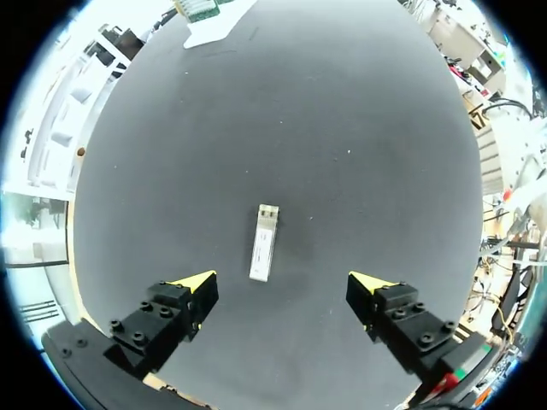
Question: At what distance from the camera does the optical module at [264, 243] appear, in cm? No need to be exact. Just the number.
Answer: 13

